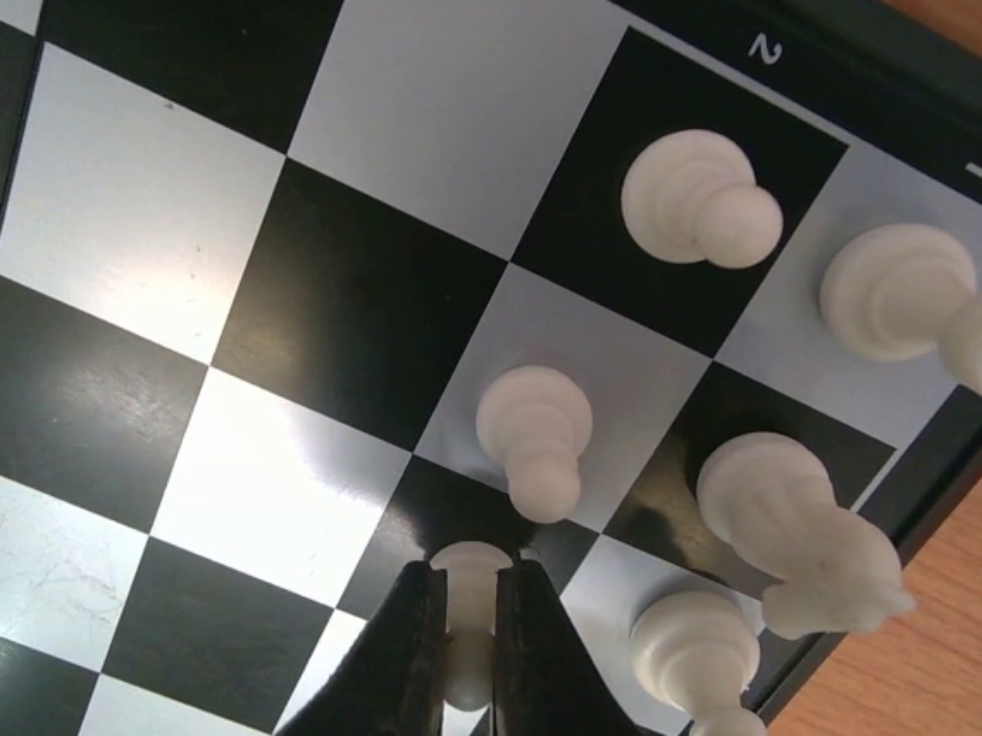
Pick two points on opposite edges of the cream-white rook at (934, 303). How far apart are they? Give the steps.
Real size: about 1.5 cm
Edges: (916, 355), (957, 240)
Size in pixels = sqrt((957 - 916)^2 + (355 - 240)^2) = 122 px
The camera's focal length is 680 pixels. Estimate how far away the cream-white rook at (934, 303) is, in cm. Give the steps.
Distance from the camera = focal length * real size / size in pixels = 680 * 1.5 / 122 = 8.4 cm
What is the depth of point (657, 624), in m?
0.10
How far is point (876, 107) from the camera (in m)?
0.08
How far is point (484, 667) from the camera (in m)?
0.09
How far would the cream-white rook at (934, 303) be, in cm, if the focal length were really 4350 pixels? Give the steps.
Distance from the camera = focal length * real size / size in pixels = 4350 * 1.5 / 122 = 53.5 cm
